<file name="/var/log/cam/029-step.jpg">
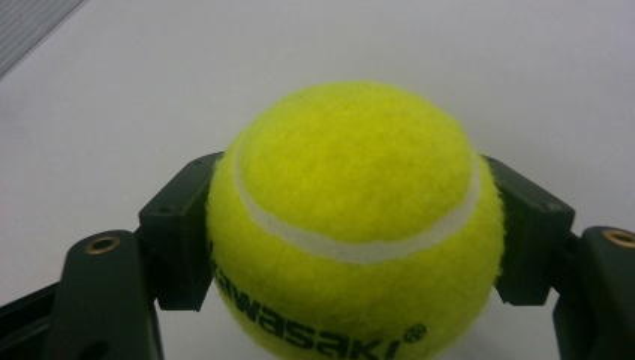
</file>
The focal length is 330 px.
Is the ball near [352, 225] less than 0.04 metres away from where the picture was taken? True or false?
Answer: False.
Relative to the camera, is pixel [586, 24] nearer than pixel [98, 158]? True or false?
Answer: True.
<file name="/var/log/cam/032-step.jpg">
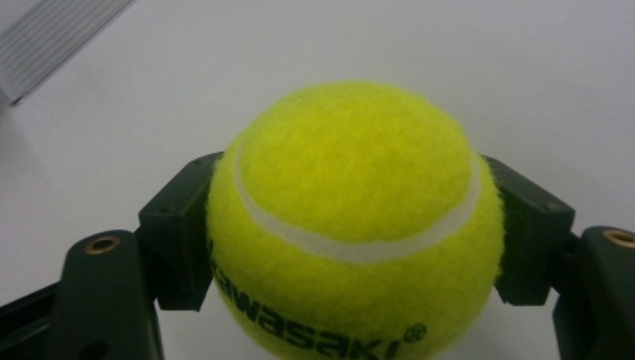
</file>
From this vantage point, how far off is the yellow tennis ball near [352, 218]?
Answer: About 0.059 metres.
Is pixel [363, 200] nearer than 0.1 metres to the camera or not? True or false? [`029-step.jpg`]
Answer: True.
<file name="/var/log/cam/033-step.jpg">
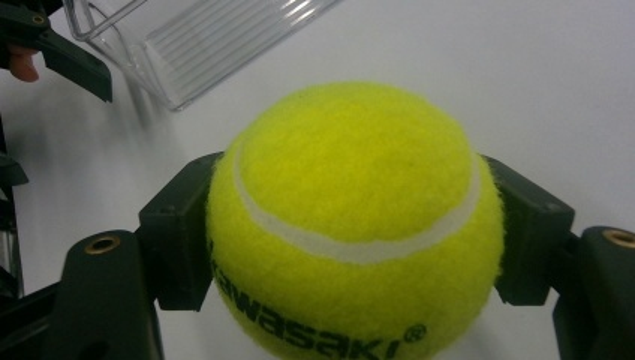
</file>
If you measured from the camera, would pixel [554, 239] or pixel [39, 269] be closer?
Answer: Pixel [554, 239].
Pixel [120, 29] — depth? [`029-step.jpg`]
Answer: About 0.256 metres.
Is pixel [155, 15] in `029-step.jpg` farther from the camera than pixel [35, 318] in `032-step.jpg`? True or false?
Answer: True.
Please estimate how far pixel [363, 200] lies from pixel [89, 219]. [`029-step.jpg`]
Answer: About 0.196 metres.
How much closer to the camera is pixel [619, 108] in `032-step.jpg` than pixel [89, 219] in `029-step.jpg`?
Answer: 0.043 metres.
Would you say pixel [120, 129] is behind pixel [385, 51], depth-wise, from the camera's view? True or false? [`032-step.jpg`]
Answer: True.
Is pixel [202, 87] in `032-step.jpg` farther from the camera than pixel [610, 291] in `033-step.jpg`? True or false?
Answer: True.
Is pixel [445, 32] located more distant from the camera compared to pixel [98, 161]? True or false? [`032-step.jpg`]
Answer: False.
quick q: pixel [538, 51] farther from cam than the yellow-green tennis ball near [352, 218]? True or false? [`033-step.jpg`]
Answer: True.
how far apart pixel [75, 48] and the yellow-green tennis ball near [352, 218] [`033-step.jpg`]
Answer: About 0.204 metres.
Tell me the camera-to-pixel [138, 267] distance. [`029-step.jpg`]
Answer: About 0.064 metres.
